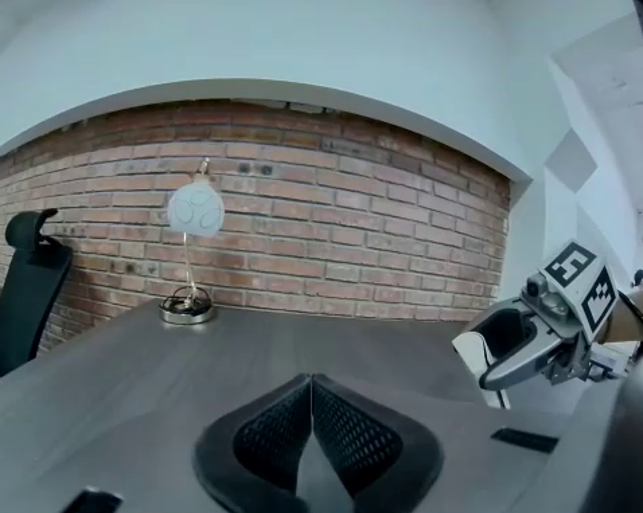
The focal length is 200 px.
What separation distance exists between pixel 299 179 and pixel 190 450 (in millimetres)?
667

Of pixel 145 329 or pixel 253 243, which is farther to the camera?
pixel 253 243

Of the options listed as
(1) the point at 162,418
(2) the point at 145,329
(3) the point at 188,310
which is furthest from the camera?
(3) the point at 188,310

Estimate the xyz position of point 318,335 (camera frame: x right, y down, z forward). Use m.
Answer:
(-0.008, 0.202, 0.497)

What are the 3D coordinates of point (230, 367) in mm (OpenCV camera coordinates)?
(-158, 193, 304)

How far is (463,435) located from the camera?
18.5cm

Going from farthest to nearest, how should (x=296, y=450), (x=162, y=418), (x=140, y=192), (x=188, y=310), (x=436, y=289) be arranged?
(x=436, y=289) > (x=140, y=192) > (x=188, y=310) > (x=162, y=418) > (x=296, y=450)

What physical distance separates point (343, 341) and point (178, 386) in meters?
0.367

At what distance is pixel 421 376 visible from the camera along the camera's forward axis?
0.342m

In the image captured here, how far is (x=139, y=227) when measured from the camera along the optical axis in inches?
21.39

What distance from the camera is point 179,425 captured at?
0.524 feet

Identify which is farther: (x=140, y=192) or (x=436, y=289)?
(x=436, y=289)

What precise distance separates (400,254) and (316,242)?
29.5cm

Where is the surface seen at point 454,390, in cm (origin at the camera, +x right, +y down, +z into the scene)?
(25.0, 24.1, 29.4)

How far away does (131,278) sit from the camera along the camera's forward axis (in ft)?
1.782

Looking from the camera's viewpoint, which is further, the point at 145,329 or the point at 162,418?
the point at 145,329

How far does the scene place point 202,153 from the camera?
1.864 ft

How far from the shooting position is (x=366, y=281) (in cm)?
67.4

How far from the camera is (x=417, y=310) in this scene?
0.714 m

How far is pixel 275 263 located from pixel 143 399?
0.488 metres

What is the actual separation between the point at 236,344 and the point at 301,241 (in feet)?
1.190

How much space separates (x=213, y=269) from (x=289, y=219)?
0.952ft

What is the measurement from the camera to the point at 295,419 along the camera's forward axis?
80 millimetres
